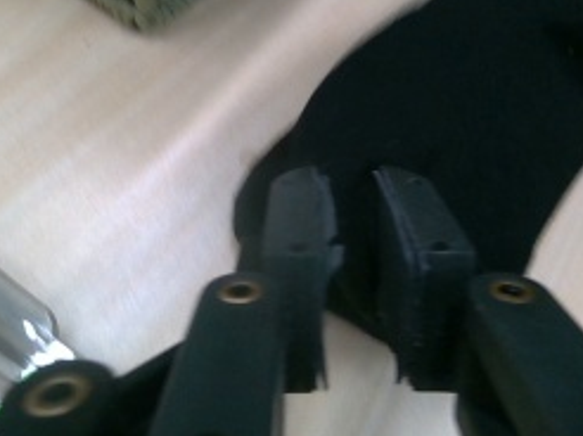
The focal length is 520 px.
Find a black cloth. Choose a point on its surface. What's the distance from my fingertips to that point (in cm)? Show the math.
Where the fingertips would meet: pixel (343, 211), depth ≈ 11.4 cm
Black cloth: pixel (482, 95), depth ≈ 17.6 cm
Forward = object depth - fingertip depth = 17.6 - 11.4 = 6.2 cm
Right of the fingertips ≈ 5.3 cm
Down from the fingertips ≈ -3.6 cm
Total distance = sqrt(forward^2 + right^2 + down^2) = sqrt(6.2^2 + 5.3^2 + (-3.6)^2) = 8.9 cm
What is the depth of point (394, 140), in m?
0.15
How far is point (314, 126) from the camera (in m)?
0.15
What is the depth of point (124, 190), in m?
0.14
